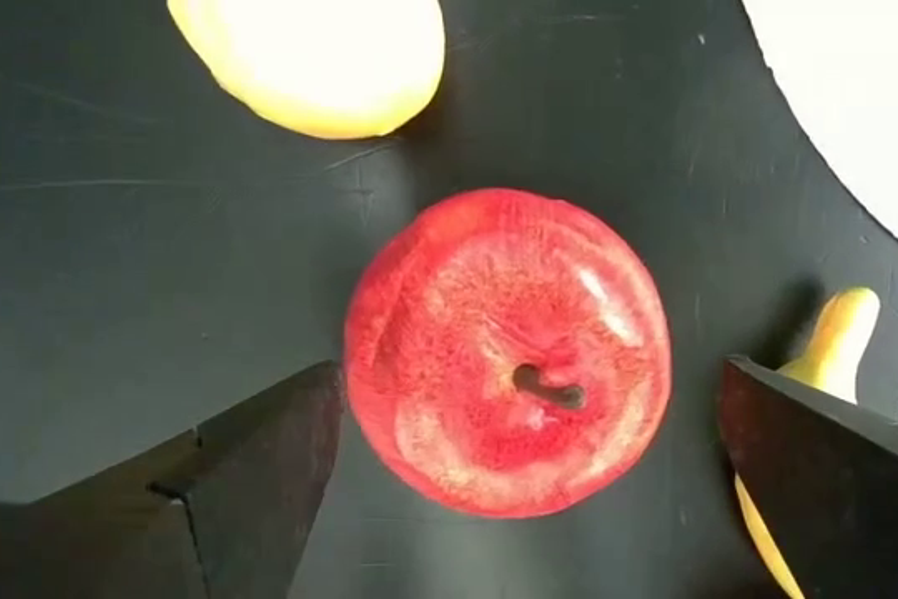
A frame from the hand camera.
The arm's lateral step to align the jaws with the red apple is 0.2 inches to the left.
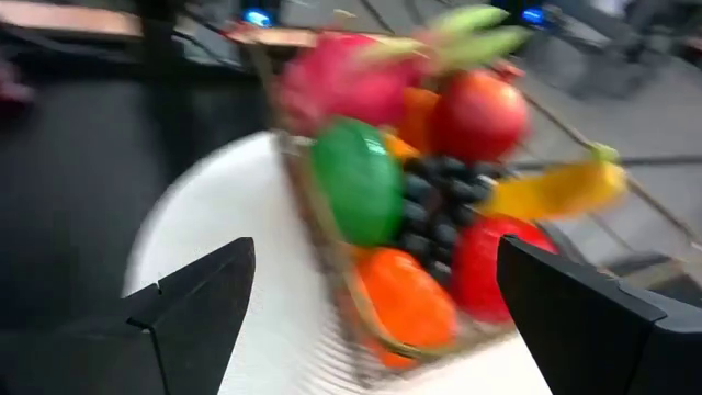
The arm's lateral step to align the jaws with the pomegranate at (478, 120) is 3.3 inches to the right.
